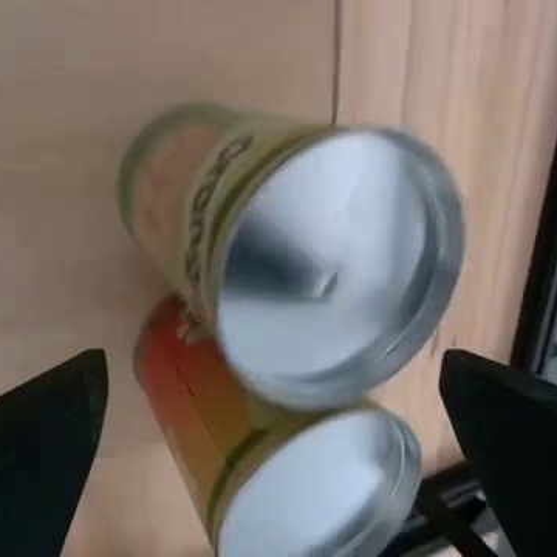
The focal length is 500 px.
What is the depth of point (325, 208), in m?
0.108
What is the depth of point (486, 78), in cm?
29.4
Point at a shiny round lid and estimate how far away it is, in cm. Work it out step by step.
Pixel: (342, 262)
Edges: (257, 391), (422, 144)
Apparent span = √((422 - 257)² + (391 - 144)²) = 297 px
Real span ≈ 6.8 cm
Distance = focal length × real span / apparent span = 500 × 6.8 / 297 = 11.4 cm
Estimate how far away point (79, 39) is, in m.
0.163
